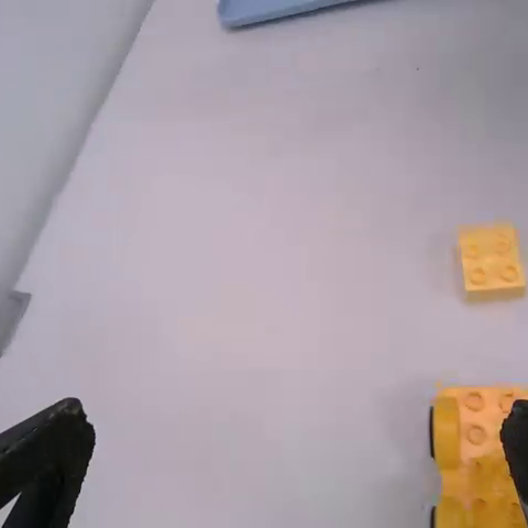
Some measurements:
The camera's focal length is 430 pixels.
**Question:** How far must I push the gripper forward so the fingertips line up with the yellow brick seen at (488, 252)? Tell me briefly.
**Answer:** 15.7 centimeters in the pointing direction.

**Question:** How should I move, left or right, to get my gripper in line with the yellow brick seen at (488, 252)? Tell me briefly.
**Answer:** Right, judging by the image.

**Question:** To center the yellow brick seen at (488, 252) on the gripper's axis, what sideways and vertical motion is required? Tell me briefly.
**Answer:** Shift 11.4 centimeters to the right and 2.9 centimeters down.

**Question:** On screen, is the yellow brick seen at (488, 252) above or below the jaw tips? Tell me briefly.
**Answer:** In the image, the yellow brick seen at (488, 252) is above the jaw tips.

